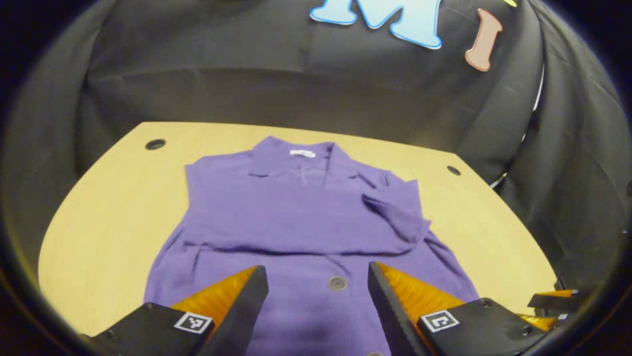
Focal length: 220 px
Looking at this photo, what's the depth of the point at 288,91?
56.4 centimetres
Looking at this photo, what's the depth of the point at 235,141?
51.4 centimetres
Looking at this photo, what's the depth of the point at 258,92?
55.9 centimetres
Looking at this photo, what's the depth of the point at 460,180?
55.9 centimetres
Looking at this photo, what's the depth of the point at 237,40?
46.3 centimetres
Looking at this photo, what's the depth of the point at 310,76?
53.7 centimetres
